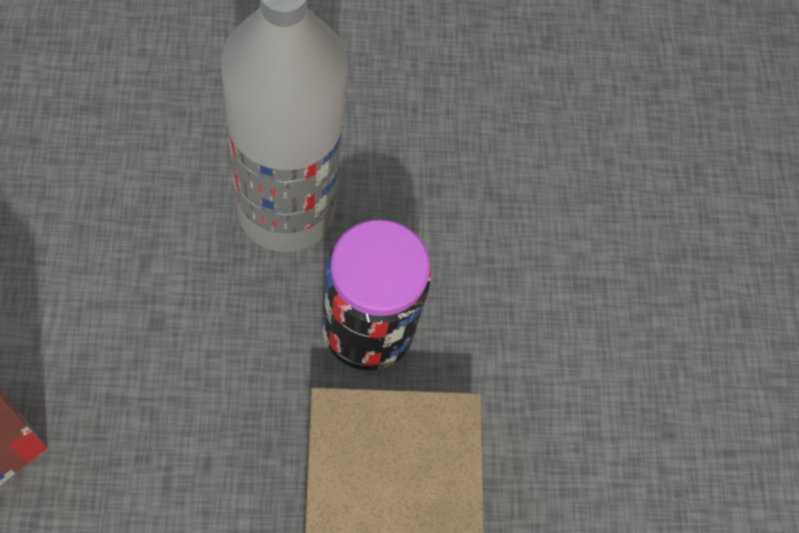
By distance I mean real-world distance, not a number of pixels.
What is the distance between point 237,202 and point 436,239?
0.18m

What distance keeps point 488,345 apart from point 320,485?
0.21 metres

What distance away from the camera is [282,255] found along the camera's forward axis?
93.8 centimetres

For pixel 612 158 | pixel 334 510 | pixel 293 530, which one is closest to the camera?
pixel 334 510

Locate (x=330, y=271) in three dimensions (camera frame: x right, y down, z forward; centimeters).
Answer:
(-5.2, 0.3, 79.8)

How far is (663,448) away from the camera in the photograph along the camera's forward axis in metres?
0.90

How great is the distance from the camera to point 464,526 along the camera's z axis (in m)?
0.80

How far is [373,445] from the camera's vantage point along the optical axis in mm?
815

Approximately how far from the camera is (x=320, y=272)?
93.5cm

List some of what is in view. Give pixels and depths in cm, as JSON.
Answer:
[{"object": "bottle", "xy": [285, 122], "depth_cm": 73.4}]

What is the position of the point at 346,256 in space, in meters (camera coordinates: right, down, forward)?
(-0.039, -0.008, 0.785)

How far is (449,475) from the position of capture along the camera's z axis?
2.660 ft

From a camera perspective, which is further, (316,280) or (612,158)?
(612,158)

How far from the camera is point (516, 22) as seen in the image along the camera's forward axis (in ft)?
3.47

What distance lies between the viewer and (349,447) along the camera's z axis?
812 millimetres

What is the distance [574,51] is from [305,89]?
0.42 m

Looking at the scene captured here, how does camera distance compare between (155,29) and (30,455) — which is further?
(155,29)

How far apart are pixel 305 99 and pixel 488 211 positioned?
298mm
